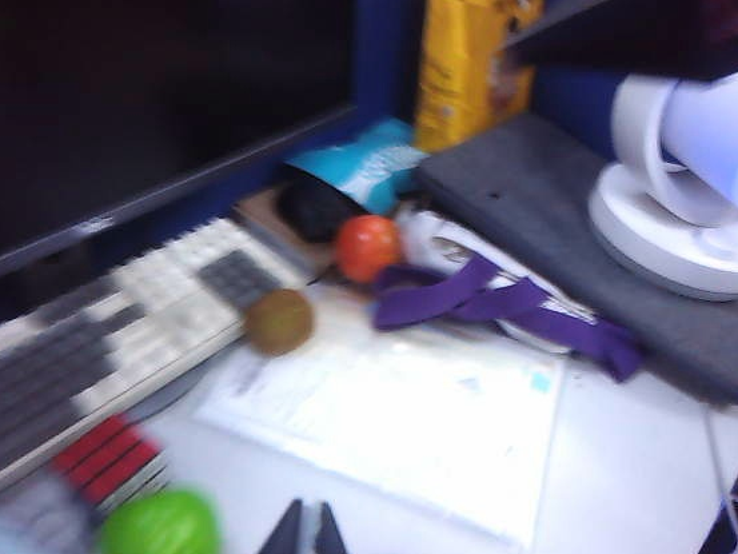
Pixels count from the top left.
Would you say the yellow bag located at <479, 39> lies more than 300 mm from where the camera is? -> Yes.
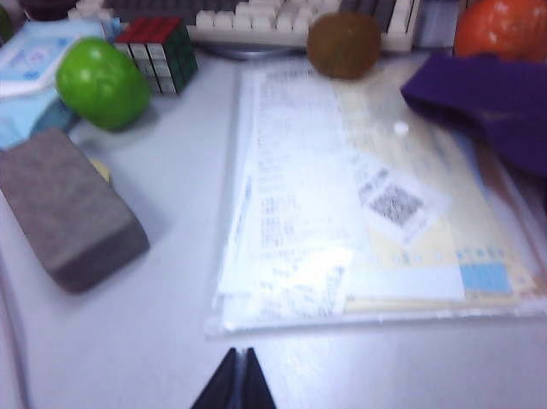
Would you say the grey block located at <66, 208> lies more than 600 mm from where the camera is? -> No.
